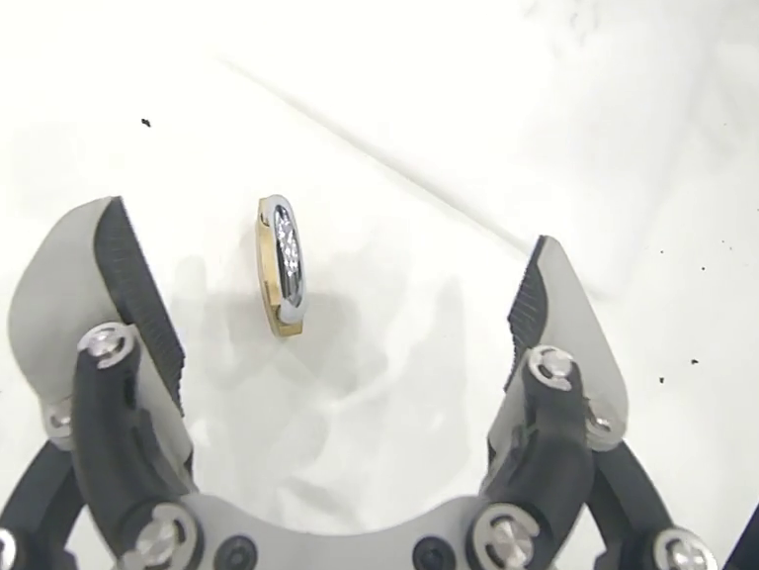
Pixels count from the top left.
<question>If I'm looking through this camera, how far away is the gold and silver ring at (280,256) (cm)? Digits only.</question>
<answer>16.5</answer>
